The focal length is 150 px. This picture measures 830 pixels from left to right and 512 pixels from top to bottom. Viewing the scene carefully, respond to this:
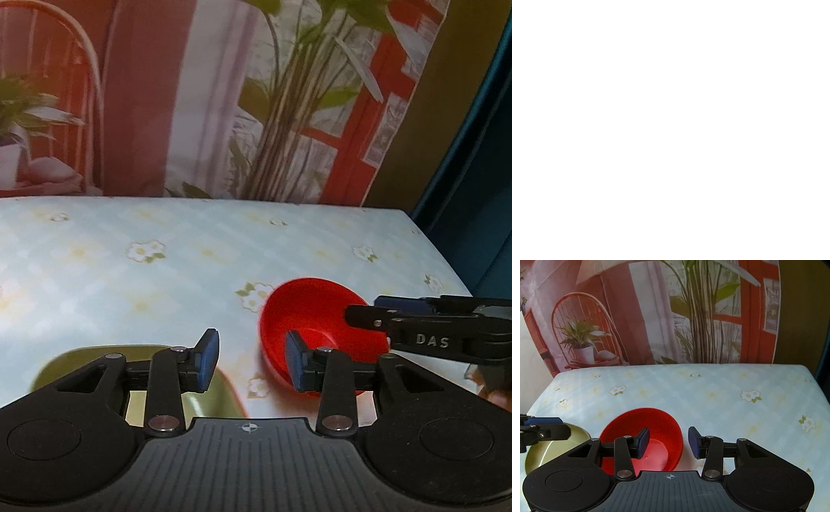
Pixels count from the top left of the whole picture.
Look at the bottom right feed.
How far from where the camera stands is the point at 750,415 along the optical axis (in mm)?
239

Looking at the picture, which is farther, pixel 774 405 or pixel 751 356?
pixel 751 356

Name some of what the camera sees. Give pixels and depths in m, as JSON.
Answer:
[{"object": "olive-green plate", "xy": [552, 451], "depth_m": 0.212}, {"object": "red bowl", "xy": [656, 421], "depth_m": 0.211}, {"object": "flowered tablecloth", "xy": [716, 395], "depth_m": 0.293}]

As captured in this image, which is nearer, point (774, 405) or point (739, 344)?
point (774, 405)

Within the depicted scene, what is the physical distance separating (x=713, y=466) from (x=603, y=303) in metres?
0.522

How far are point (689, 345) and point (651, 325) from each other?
0.132m

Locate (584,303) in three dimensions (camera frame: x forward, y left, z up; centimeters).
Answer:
(40.3, 31.7, 30.4)

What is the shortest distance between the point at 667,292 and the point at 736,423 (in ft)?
1.159

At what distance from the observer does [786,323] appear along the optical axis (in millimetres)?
296

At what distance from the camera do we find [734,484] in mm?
45

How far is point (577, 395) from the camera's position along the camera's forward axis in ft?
1.240

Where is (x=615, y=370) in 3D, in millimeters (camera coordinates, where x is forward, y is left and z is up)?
(449, 190, 51)

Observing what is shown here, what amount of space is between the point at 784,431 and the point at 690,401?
191 mm

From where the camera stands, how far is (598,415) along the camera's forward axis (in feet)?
0.983

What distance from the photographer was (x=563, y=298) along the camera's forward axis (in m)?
0.392

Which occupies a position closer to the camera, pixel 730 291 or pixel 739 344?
pixel 730 291

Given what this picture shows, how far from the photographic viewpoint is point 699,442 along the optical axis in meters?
0.096

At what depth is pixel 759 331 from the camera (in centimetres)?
33.7
